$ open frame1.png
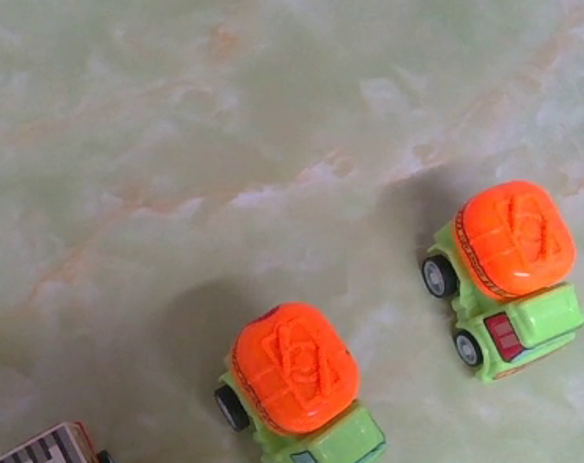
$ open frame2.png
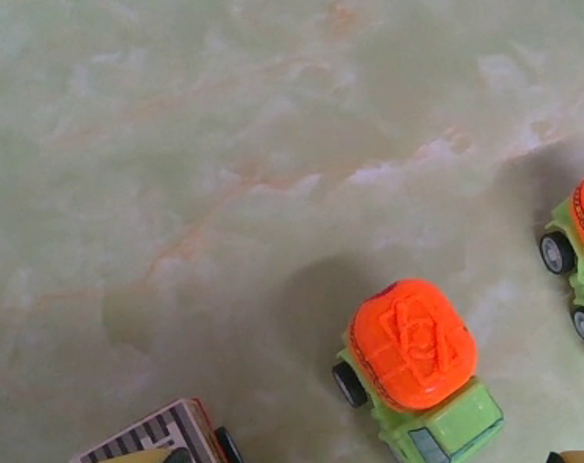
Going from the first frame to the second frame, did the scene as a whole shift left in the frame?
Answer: No
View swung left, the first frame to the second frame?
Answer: Yes
